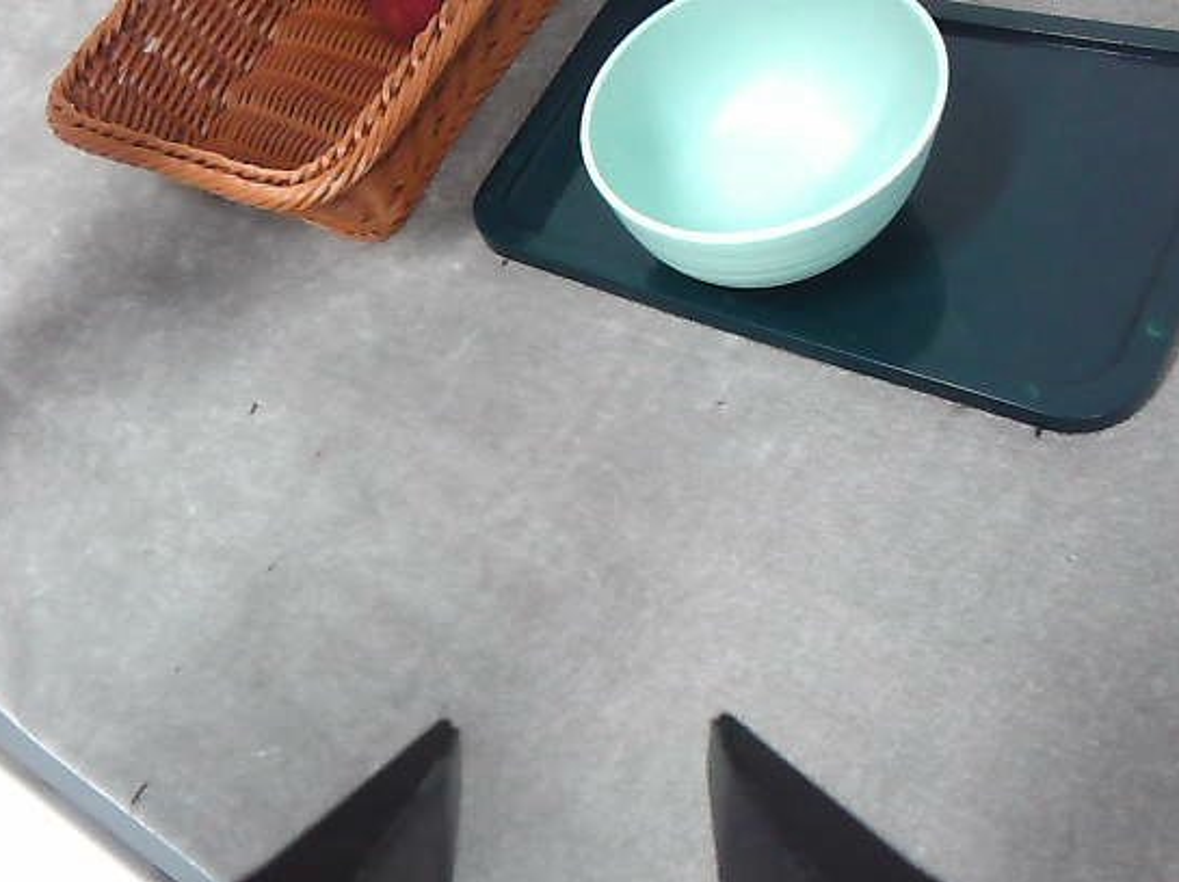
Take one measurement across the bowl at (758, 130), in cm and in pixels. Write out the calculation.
Real size ≈ 11.5 cm
Edge pixels: (580, 143), (931, 143)
Apparent size = 931 − 580 = 351 px
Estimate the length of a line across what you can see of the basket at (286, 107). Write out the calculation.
Real size ≈ 18.6 cm
Edge pixels: (50, 119), (468, 119)
Apparent size = 468 − 50 = 418 px
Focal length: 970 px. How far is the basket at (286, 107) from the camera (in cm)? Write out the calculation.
Depth = focal length × real size / apparent size = 970 × 18.6 / 418 = 43.2 cm
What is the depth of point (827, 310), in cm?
34.8
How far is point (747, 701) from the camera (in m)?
0.30
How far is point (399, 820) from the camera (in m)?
0.09
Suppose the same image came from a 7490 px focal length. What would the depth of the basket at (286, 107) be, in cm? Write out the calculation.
Depth = focal length × real size / apparent size = 7490 × 18.6 / 418 = 333.3 cm
